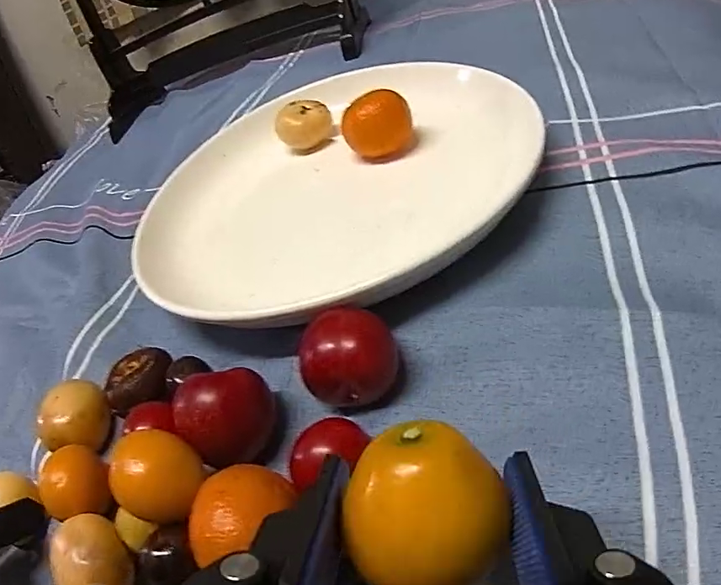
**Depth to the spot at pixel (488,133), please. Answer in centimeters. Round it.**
Its depth is about 30 centimeters.

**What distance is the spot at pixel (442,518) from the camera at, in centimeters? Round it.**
I'd estimate 9 centimeters.

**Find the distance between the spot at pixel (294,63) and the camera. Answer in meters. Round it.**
The camera is 0.58 meters from the spot at pixel (294,63).

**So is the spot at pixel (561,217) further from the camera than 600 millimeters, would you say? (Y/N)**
N

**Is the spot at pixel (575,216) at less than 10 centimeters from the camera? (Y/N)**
N

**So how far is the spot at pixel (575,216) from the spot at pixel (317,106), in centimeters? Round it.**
Roughly 21 centimeters in a straight line.

